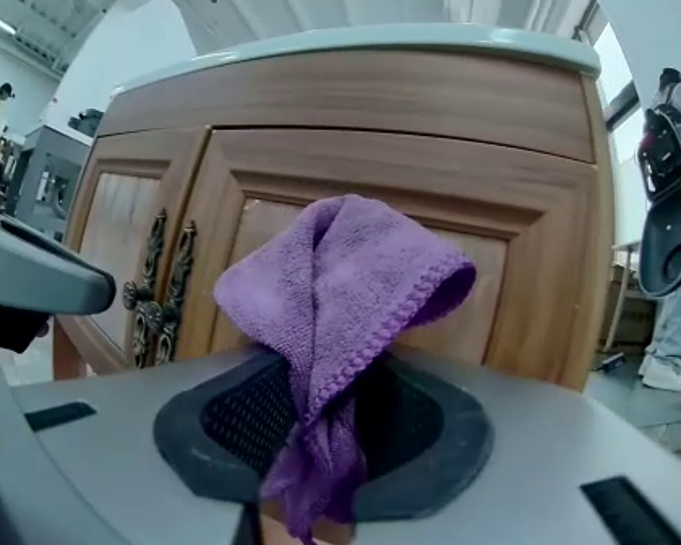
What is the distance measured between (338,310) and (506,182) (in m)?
0.111

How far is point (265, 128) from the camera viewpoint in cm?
15.3

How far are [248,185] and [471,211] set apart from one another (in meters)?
0.142

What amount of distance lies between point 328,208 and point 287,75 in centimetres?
13.0

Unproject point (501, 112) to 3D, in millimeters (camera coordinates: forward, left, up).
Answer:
(112, -100, 90)

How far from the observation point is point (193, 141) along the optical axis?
0.168 meters

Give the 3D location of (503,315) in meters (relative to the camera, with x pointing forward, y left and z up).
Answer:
(0.119, -0.085, -0.025)

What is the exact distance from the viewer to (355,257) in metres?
0.101

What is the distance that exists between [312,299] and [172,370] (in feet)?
0.183

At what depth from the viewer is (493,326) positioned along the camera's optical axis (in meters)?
0.121

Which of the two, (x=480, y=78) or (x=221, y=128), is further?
(x=221, y=128)

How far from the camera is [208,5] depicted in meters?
2.823

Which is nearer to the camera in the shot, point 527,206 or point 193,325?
point 527,206

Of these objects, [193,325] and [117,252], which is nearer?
[193,325]

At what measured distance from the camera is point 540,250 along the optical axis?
0.110 meters

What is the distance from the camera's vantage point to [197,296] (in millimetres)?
163

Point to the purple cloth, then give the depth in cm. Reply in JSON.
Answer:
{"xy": [333, 287], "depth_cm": 9.8}

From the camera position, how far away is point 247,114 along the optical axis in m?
0.156
